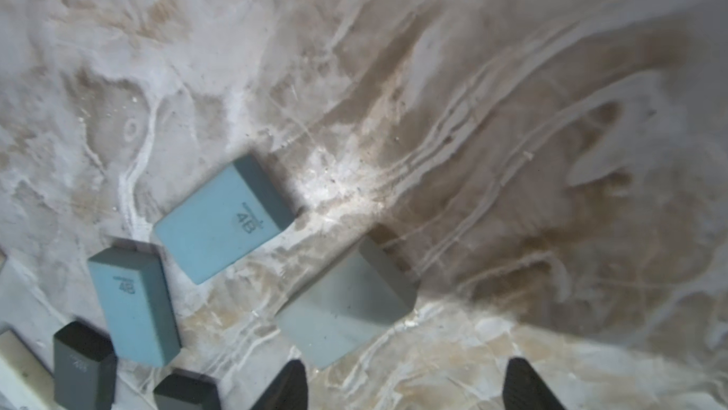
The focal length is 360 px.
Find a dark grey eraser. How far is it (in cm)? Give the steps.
Position in the image: (84, 352)
Edge pixels: (54, 372), (116, 372)
Size in pixels = 116 − 54 = 62 px
Real size ≈ 2.8 cm
Depth = focal length × real size ÷ size in pixels = 360 × 2.8 ÷ 62 = 16.3 cm
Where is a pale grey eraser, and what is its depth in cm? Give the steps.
Position in the image: (360, 297)
Edge pixels: (320, 274), (372, 338)
Size in pixels = √((372 − 320)² + (338 − 274)²) = 82 px
Real size ≈ 2.5 cm
Depth = focal length × real size ÷ size in pixels = 360 × 2.5 ÷ 82 = 11.0 cm
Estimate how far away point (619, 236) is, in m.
0.095
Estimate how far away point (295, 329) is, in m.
0.120
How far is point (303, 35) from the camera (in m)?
0.098
